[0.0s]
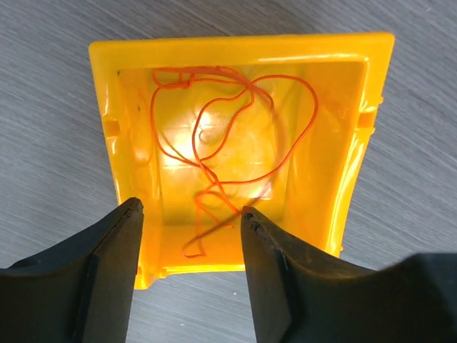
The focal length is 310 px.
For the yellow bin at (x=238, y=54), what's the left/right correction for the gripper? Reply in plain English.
Probably 0.019 m right.
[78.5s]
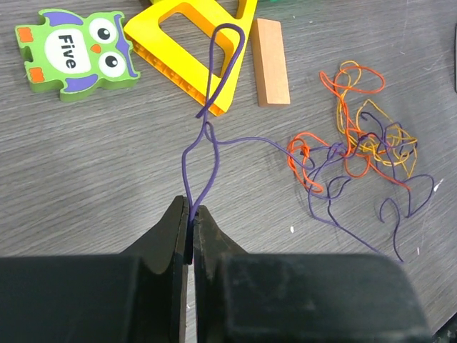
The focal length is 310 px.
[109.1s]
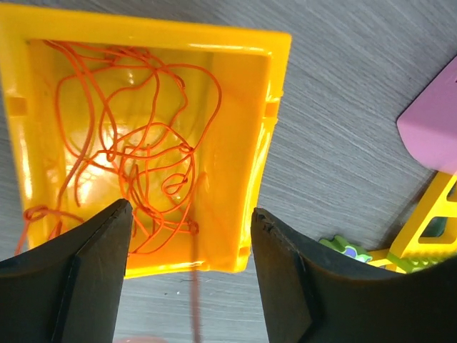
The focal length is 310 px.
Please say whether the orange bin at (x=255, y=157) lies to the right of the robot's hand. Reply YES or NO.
YES
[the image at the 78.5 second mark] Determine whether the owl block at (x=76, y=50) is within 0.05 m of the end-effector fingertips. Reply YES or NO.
NO
